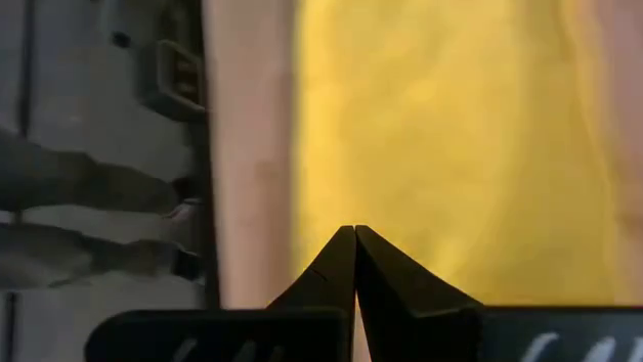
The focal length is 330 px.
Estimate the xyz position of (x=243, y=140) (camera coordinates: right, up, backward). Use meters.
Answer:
(-0.061, 0.031, -0.259)

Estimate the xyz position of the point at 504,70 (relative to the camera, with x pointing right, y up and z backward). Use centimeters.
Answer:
(12.0, 7.3, -21.6)

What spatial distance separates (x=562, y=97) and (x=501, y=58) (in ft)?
0.15

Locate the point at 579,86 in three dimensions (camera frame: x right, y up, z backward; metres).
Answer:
(0.159, 0.059, -0.203)

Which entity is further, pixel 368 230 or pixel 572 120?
pixel 572 120

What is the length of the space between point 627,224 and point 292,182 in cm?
20.3

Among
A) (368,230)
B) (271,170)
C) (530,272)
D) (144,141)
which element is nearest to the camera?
(368,230)

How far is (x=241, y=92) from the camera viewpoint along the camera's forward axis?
0.27 meters

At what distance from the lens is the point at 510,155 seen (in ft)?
0.68

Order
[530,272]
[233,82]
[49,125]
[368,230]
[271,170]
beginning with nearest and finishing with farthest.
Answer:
[368,230]
[530,272]
[271,170]
[233,82]
[49,125]

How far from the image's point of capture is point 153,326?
35 mm

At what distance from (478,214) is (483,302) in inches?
2.06

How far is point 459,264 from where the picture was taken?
20.2 cm

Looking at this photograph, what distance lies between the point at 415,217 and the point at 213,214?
0.15 metres

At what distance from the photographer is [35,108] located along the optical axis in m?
1.47

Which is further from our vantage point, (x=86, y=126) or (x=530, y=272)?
(x=86, y=126)

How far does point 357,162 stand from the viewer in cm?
23.2

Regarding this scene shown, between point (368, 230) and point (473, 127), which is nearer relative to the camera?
point (368, 230)

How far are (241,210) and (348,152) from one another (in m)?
0.09

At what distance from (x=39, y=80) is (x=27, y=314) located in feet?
3.29

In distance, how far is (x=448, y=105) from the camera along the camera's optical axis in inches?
8.73

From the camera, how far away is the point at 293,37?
10.42 inches

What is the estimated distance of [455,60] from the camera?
0.23m
